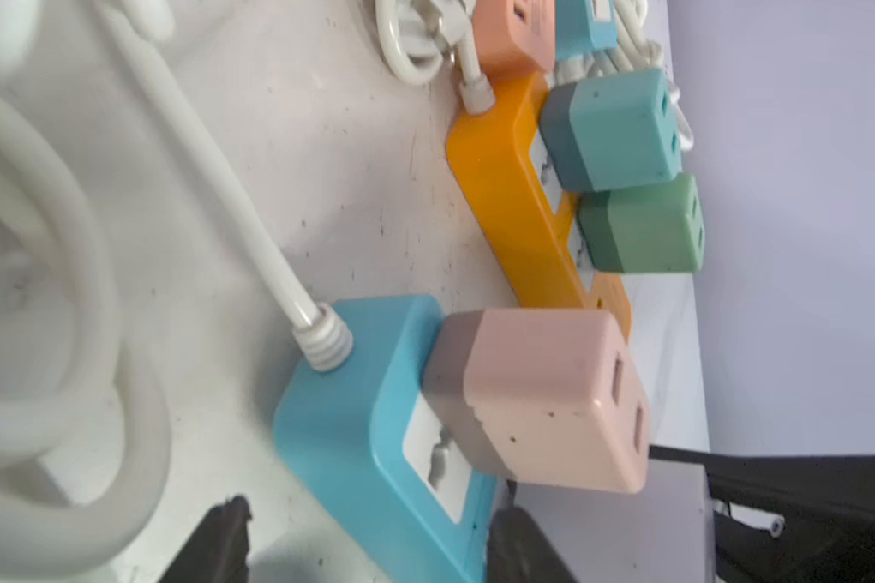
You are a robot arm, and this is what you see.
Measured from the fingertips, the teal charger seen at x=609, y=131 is 18.2 centimetres away.
